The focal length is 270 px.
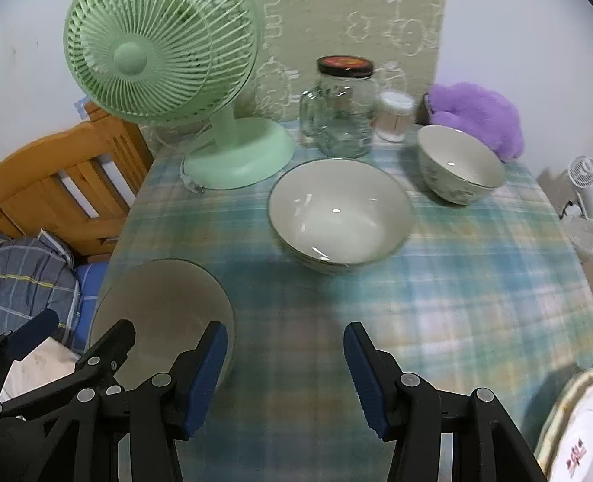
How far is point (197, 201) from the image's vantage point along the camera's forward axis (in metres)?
0.335

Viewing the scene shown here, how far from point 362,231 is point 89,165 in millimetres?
571

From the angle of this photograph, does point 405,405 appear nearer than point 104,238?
Yes

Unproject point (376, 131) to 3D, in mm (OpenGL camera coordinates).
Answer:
(135, 185, -407)

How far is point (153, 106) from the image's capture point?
0.696 ft

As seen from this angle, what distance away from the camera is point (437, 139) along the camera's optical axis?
306 millimetres

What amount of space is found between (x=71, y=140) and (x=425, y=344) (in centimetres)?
68.1

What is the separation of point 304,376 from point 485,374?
0.179m

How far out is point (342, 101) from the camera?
29.7 cm

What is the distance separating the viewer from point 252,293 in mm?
253

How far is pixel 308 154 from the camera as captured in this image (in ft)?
1.250

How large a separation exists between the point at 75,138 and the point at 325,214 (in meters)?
0.527

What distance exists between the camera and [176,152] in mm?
416

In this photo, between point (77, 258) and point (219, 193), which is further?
point (77, 258)

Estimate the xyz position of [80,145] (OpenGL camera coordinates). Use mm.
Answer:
(-441, 210, -392)

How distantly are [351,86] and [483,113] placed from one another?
0.256 m

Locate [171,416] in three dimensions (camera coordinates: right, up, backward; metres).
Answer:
(-0.036, -0.050, -0.059)

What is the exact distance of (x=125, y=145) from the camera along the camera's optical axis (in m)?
0.413

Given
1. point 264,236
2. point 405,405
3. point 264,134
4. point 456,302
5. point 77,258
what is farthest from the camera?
point 77,258

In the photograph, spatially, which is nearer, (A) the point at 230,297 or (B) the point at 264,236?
(A) the point at 230,297

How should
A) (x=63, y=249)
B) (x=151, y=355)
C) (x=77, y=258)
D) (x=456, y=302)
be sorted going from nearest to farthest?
(x=151, y=355) → (x=456, y=302) → (x=63, y=249) → (x=77, y=258)

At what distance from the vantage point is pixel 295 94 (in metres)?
0.414

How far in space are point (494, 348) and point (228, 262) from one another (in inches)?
11.68
